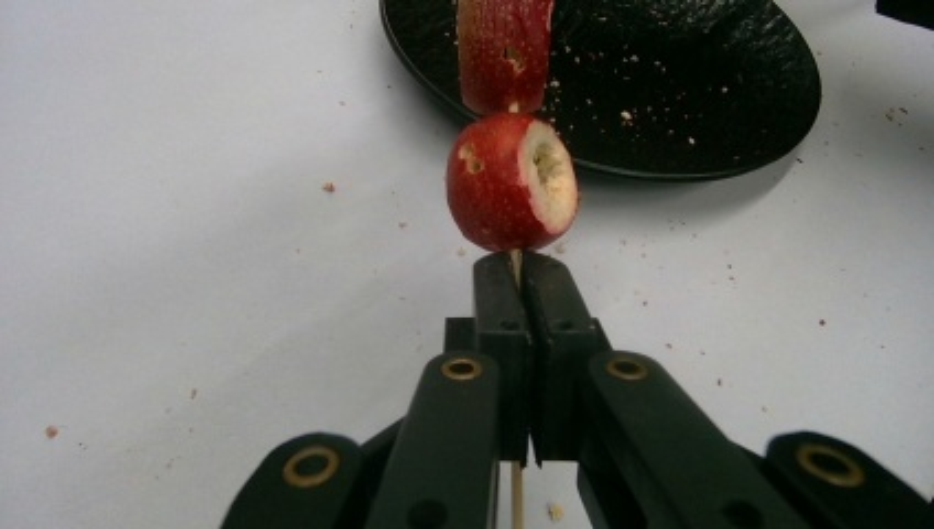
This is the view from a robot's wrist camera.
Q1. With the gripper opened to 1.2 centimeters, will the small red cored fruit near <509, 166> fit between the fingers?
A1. No

